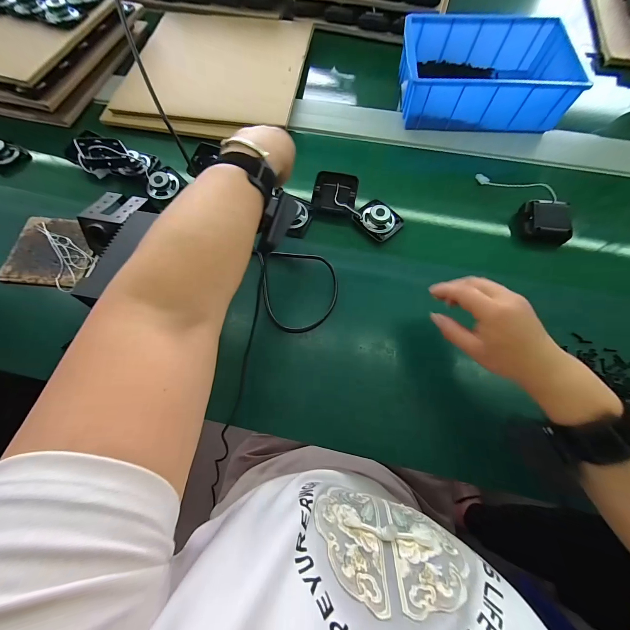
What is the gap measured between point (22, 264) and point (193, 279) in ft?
1.413

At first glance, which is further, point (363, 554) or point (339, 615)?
point (363, 554)

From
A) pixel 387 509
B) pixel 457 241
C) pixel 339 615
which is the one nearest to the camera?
pixel 339 615

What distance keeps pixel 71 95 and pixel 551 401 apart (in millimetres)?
910

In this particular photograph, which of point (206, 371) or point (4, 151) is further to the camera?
point (4, 151)

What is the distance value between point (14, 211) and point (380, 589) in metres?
1.223

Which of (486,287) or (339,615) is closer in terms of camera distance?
(339,615)

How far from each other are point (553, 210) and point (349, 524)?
0.526 meters

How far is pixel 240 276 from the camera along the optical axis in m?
0.257

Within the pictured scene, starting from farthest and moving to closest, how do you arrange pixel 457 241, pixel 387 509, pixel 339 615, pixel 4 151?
pixel 4 151 → pixel 457 241 → pixel 387 509 → pixel 339 615

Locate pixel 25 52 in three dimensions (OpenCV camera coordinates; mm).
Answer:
(-516, -468, 478)

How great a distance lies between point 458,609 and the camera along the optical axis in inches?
7.37

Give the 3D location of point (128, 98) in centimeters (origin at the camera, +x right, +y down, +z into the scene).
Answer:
(-38.2, -44.2, 54.7)

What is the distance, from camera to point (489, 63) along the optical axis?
0.564 metres

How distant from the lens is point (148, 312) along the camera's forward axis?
0.583ft

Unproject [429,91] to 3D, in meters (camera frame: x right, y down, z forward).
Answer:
(0.196, -0.384, 0.460)

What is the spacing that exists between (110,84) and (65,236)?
41.7 cm

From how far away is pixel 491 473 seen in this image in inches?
13.83

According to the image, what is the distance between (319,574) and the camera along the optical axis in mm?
187

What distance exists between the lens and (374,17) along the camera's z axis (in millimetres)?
597

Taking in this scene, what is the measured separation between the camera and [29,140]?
0.723 m

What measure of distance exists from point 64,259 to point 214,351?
386 mm

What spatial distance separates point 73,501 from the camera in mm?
109
